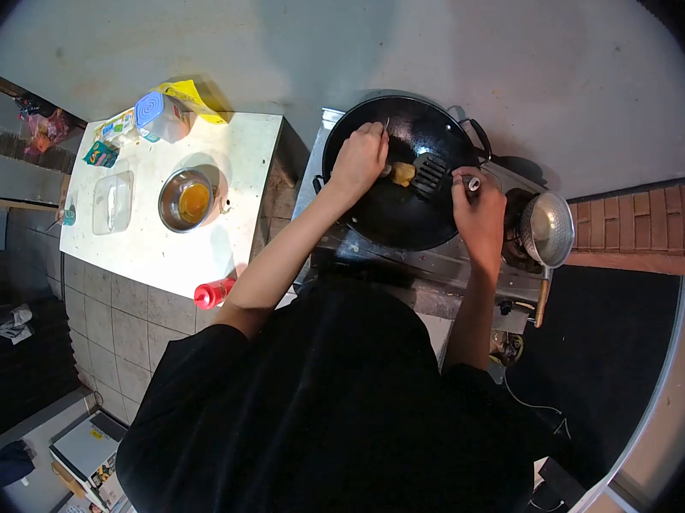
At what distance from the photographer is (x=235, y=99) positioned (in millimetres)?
607

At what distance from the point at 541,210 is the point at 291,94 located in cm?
73.2

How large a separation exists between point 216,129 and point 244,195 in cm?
25.3

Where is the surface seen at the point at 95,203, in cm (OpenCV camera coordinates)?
(-94.6, -20.6, 65.6)

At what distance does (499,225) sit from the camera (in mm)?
294

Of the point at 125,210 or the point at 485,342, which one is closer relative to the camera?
the point at 485,342

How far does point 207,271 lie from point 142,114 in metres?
0.512

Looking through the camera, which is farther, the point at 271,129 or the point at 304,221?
the point at 271,129

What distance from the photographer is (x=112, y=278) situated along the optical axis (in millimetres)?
1395

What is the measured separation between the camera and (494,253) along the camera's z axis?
0.298m

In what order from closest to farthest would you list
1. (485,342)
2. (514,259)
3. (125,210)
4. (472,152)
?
(485,342)
(472,152)
(514,259)
(125,210)

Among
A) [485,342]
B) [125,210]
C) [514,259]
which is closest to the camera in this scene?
[485,342]

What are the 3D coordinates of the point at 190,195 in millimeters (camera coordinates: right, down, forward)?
(-464, -188, 691)

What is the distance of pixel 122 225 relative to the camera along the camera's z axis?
676 millimetres

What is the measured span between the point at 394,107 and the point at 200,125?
23.83 inches

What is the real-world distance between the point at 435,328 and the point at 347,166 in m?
0.619

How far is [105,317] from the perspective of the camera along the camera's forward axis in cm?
136.7

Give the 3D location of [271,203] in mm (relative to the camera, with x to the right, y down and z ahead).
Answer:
(-420, -315, 1495)

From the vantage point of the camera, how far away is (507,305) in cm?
62.4

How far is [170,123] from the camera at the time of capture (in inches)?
25.30

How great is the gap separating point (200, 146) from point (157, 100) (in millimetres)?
221

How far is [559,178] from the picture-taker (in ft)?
1.995
